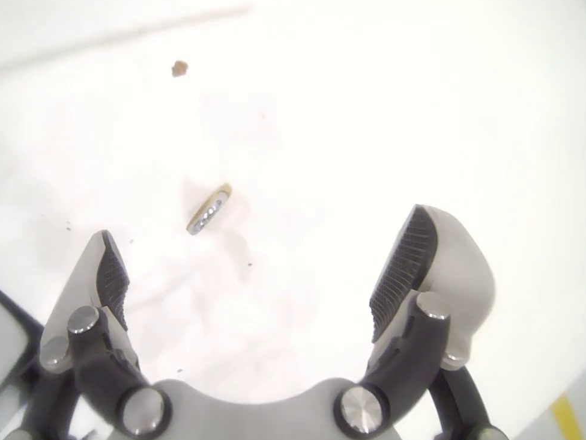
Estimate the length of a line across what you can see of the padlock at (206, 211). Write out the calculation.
Physical span: about 5.3 cm
Endpoints: (189, 233), (229, 185)
Span in the image = sqrt((229 - 189)^2 + (233 - 185)^2) = 62 px
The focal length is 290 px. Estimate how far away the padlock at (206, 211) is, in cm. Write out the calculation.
Distance from the camera = focal length * physical span / span in the image = 290 * 5.3 / 62 = 24.8 cm
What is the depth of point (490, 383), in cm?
31.5
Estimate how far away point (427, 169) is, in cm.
26.1
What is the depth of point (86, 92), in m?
0.221
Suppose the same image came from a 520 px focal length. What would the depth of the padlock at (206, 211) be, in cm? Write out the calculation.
Distance from the camera = focal length * physical span / span in the image = 520 * 5.3 / 62 = 44.5 cm
